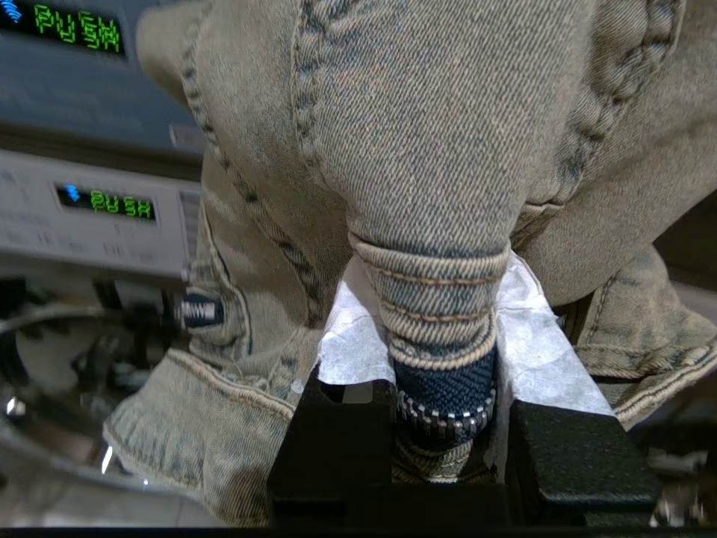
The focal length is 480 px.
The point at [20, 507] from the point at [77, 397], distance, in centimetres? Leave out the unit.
60.6
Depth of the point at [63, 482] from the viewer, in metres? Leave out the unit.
0.872
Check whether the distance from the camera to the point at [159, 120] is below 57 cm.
Yes
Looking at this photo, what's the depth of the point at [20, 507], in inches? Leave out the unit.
41.2
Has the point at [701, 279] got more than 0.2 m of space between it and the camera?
Yes
